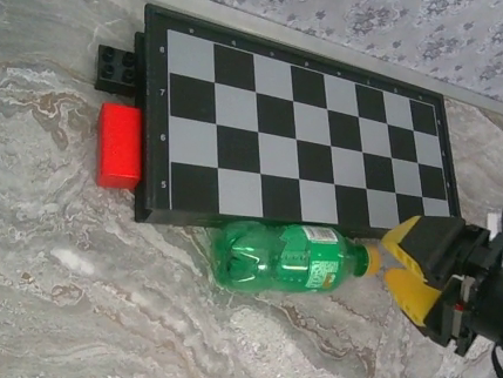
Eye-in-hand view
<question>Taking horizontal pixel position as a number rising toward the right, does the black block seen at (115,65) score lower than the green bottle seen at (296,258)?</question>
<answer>Yes</answer>
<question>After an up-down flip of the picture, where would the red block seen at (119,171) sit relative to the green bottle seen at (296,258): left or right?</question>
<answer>Left</answer>
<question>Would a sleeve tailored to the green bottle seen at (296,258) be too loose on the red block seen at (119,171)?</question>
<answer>Yes</answer>
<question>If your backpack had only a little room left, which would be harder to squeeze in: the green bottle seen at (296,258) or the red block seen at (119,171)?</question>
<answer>The green bottle</answer>
